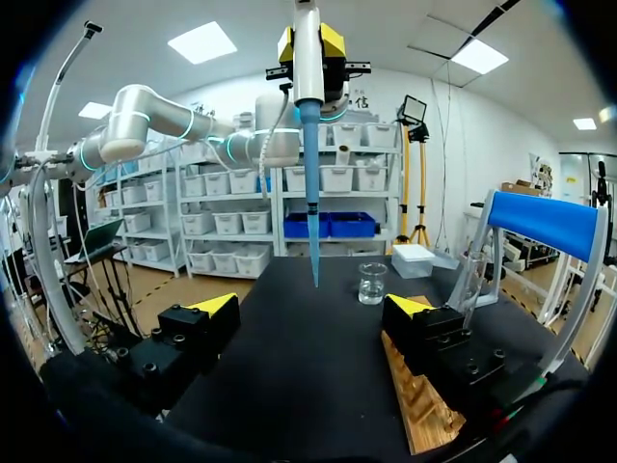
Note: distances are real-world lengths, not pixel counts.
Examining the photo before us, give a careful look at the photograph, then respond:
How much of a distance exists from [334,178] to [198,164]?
1714mm

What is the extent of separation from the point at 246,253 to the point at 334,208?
3.672 feet

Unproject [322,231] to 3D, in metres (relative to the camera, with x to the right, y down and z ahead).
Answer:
(0.088, 0.038, 1.851)

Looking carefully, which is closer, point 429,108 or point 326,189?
point 326,189

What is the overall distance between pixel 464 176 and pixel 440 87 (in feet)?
4.367

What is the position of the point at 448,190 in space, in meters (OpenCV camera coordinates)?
(1.819, -0.485, 2.254)

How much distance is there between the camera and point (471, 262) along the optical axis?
15.2cm

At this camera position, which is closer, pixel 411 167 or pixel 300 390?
pixel 300 390

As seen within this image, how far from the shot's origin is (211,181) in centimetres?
187.6

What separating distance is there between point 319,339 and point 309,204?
27.9cm

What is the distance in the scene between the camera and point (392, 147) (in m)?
1.729

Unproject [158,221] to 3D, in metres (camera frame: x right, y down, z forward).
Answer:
(-2.390, -0.084, 2.493)

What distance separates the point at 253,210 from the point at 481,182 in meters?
3.228

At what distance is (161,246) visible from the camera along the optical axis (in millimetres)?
2287

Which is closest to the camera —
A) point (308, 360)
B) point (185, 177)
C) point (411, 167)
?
point (308, 360)

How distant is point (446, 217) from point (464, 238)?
1.592 feet

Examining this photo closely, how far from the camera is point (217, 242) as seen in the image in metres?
2.323

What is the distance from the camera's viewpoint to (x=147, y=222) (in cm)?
232.4

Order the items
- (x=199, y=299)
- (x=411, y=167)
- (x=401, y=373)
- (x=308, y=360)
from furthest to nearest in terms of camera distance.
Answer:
1. (x=411, y=167)
2. (x=199, y=299)
3. (x=308, y=360)
4. (x=401, y=373)

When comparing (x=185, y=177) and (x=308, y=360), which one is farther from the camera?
(x=185, y=177)

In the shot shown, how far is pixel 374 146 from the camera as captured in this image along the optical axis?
1.742 meters

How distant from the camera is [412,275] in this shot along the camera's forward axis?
53.3 cm

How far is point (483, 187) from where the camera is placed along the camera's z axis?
2.186 metres
